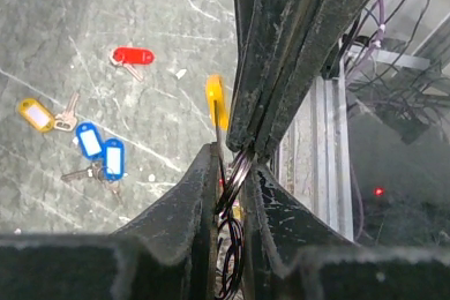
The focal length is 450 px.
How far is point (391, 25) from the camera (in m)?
0.72
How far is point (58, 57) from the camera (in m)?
0.55
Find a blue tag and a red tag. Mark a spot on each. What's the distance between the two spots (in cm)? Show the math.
Blue tag: pixel (113, 147), depth ≈ 50.4 cm
Red tag: pixel (139, 57), depth ≈ 57.0 cm
Gap in the image plane ≈ 10.8 cm
Depth gap = 57.0 - 50.4 = 6.6 cm
Total distance = sqrt(gap in the image plane^2 + depth gap^2) = sqrt(10.8^2 + 6.6^2) = 12.7 cm
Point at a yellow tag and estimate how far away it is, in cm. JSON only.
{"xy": [31, 109], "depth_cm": 50.7}
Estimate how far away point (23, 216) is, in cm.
45.3
